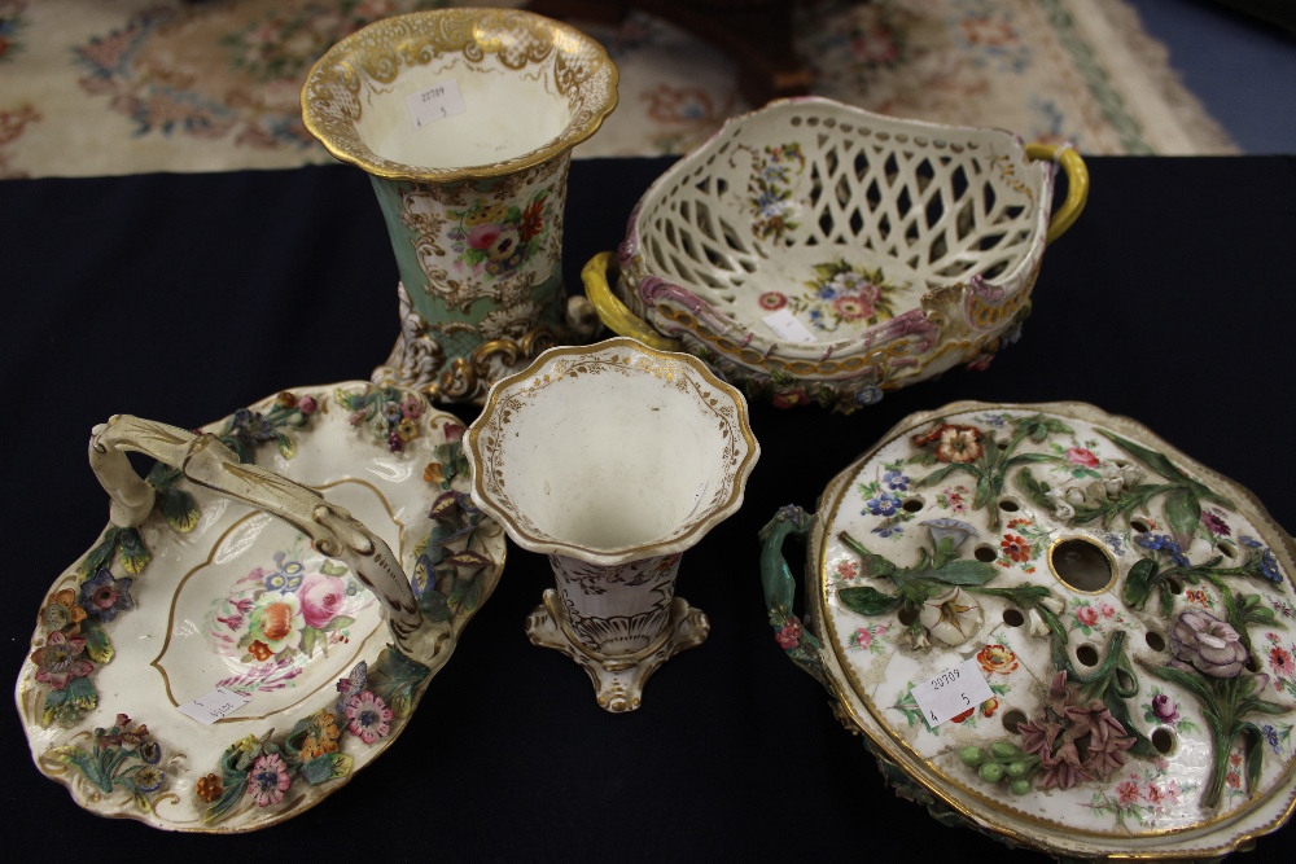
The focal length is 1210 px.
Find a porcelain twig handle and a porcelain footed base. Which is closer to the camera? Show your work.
Porcelain twig handle: at (258, 495), depth ≈ 44.3 cm
Porcelain footed base: at (478, 363), depth ≈ 61.0 cm
Comparison: 44.3 < 61.0
Closer: porcelain twig handle
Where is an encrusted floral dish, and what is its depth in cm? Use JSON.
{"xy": [837, 249], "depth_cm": 69.9}
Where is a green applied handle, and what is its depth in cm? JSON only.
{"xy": [787, 592], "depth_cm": 49.4}
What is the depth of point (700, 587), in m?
0.587
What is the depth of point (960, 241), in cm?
67.9
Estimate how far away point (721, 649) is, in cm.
56.8
